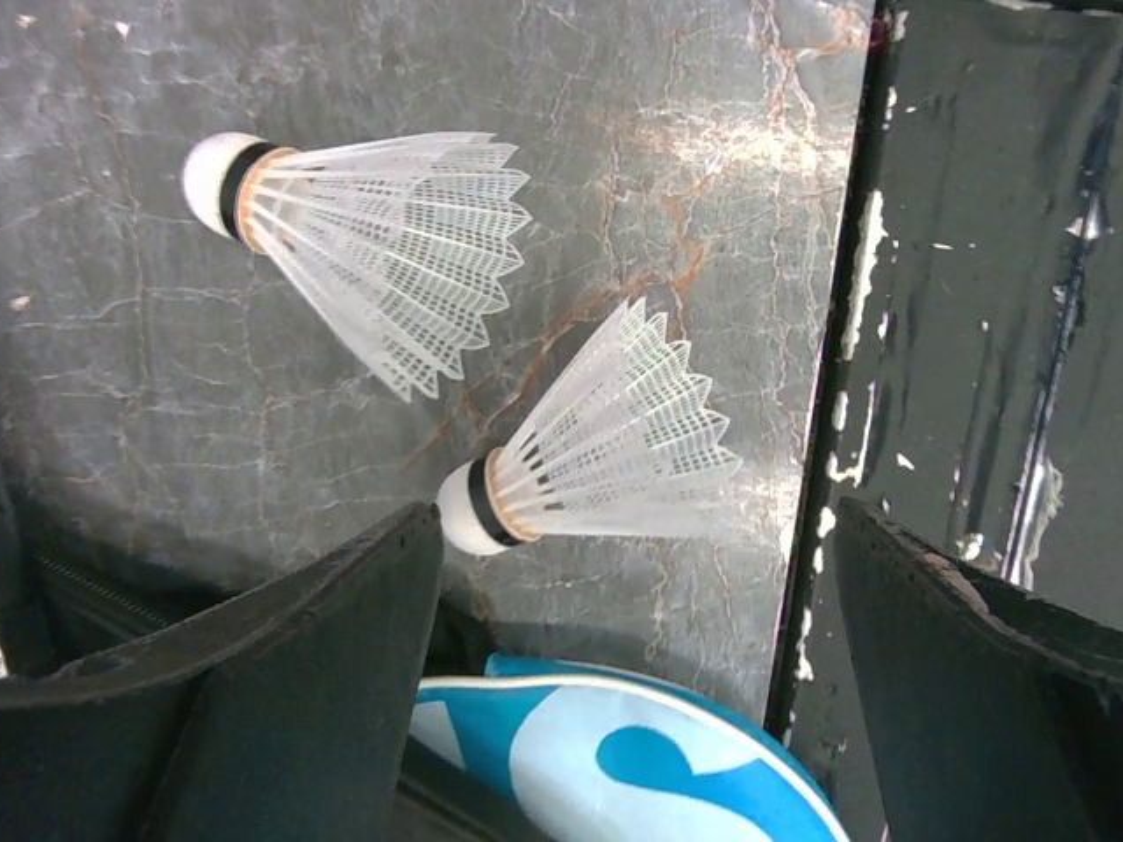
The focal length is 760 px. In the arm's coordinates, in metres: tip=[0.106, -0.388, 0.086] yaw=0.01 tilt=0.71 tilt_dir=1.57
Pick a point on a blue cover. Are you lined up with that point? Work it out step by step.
Blue cover: at (644, 753)
Spot straight below the gripper: (637, 443)
Gap right in the picture ≈ 0.001 m
Gap up in the picture ≈ -0.090 m
Picture right, in the arm's axes = (cos(yaw), sin(yaw)) = (cos(0.01), sin(0.01)) = (1.000, 0.010)
Picture up, in the arm's axes = (-sin(yaw), cos(yaw)) = (-0.010, 1.000)
Move = gap right * picture right + gap up * picture up = 0.001 * (1.000, 0.010) + (-0.090) * (-0.010, 1.000) = (0.002, -0.090) m
Target = tip + move = (0.106, -0.388) + (0.002, -0.090) = (0.108, -0.478) m
Distance to move = sqrt(0.002^2 + (-0.090)^2) = 0.090 m
Lined up (within 0.02 m)? 0.090 >= 0.02, so no
